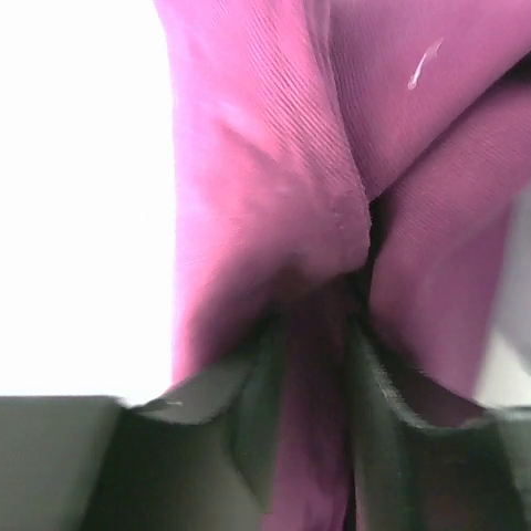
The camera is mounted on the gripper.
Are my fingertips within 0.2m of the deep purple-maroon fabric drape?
yes
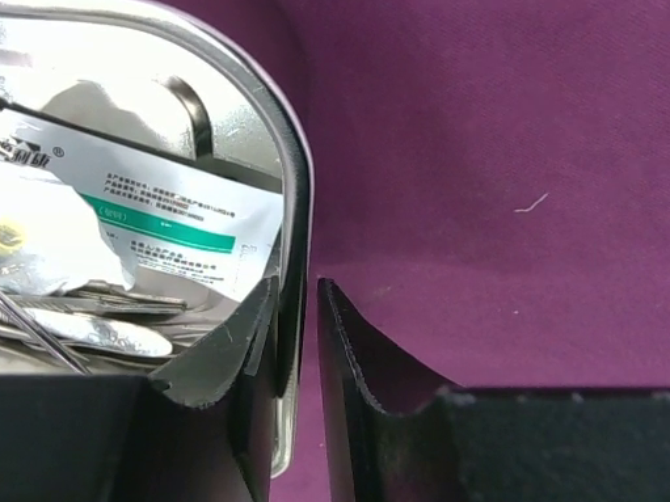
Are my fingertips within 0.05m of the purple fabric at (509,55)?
no
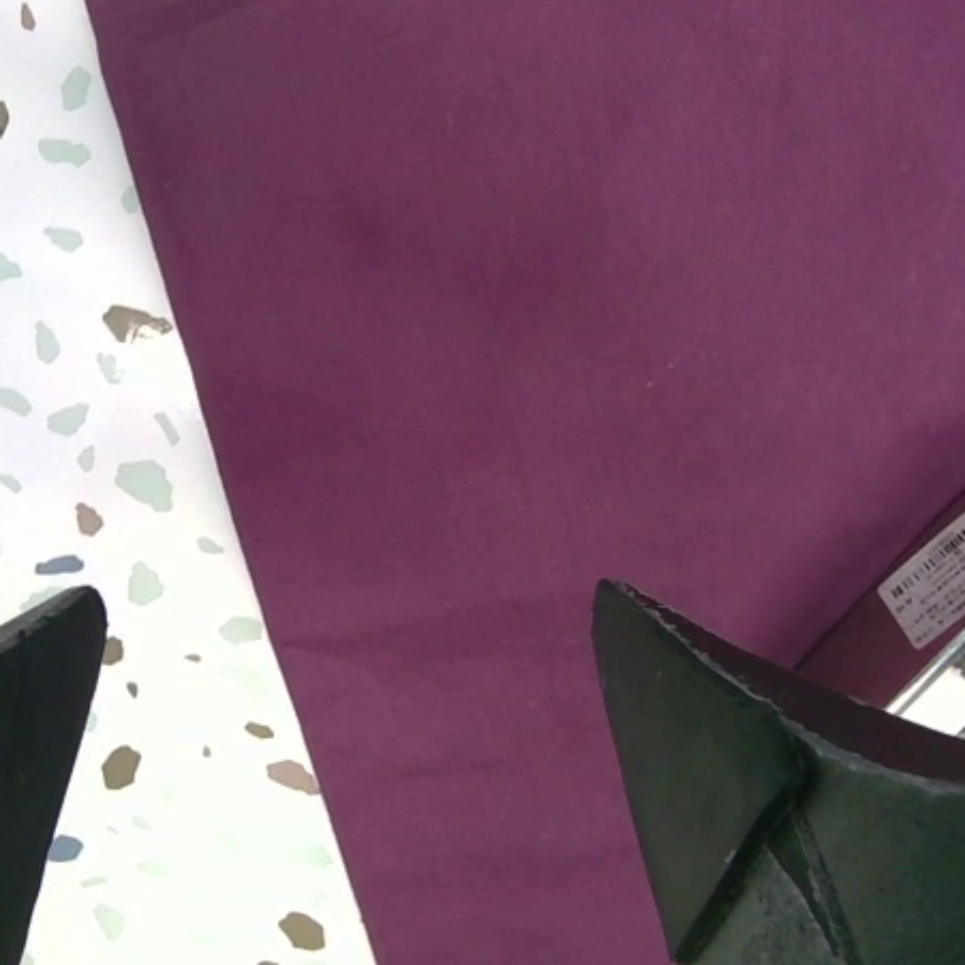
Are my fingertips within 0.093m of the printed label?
no
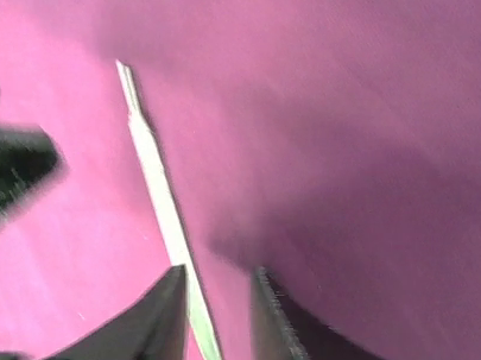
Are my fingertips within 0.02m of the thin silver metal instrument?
no
